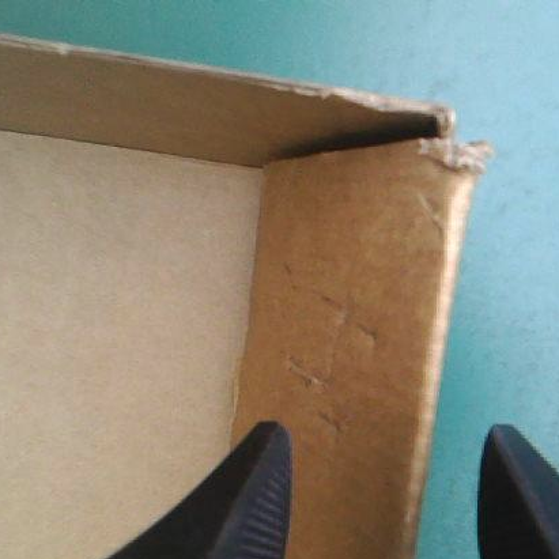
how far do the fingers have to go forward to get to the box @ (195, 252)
Around 11.2 centimeters forward.

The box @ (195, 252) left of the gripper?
Yes.

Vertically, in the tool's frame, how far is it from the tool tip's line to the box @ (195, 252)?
A correction of 0.7 centimeters up.

